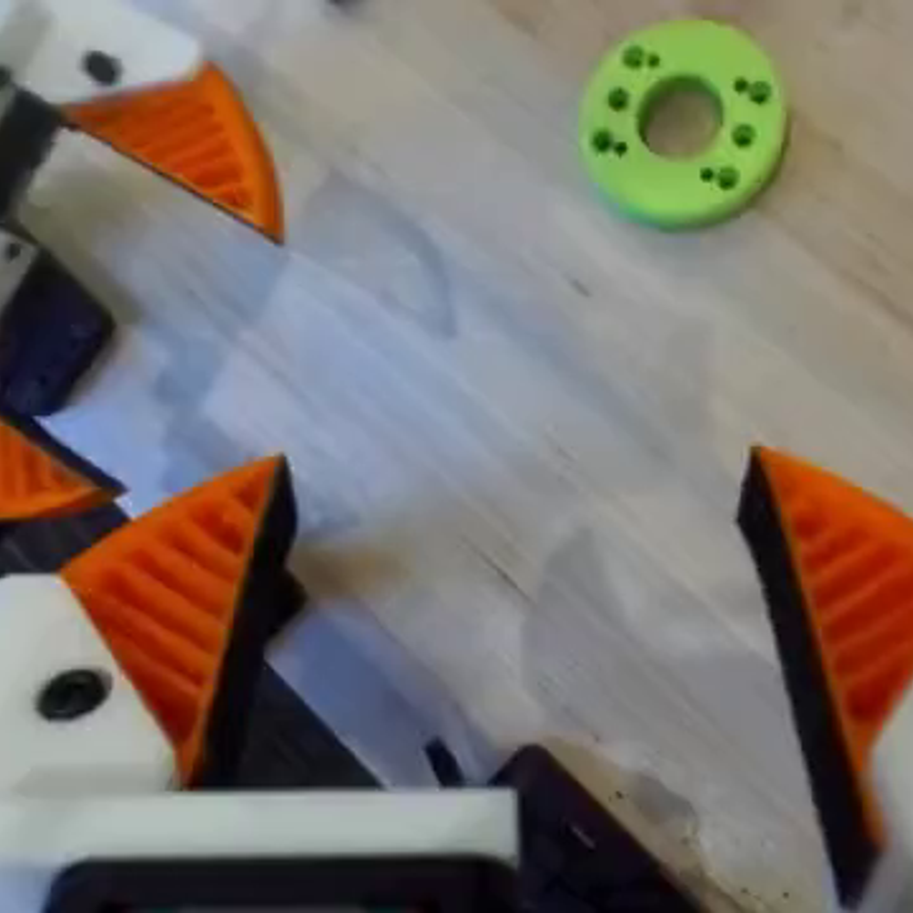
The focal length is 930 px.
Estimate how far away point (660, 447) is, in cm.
42.0
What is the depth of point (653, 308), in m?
0.422
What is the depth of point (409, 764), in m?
0.441
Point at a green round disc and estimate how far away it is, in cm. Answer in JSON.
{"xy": [703, 54], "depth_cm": 40.2}
